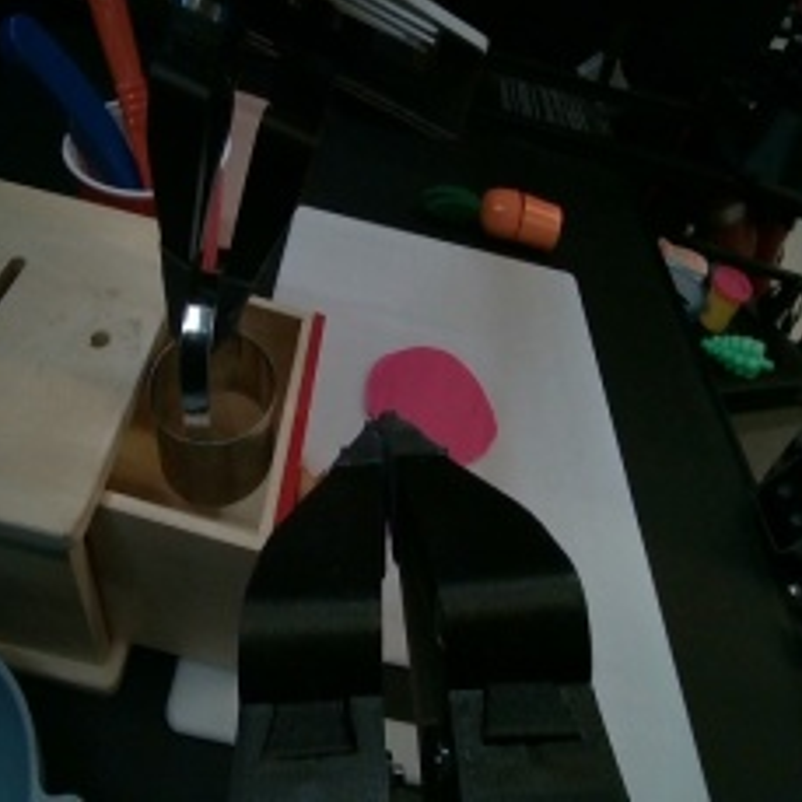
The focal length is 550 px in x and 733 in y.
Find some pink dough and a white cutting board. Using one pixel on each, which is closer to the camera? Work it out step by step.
Pink dough: at (429, 397), depth: about 34.3 cm
White cutting board: at (628, 593), depth: about 29.3 cm
Compare the depths: 29.3 < 34.3
Closer: white cutting board
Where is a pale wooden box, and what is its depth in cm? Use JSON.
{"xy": [15, 355], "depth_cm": 20.6}
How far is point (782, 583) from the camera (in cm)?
31.0
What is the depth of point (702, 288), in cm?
67.0
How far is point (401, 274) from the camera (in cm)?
41.5
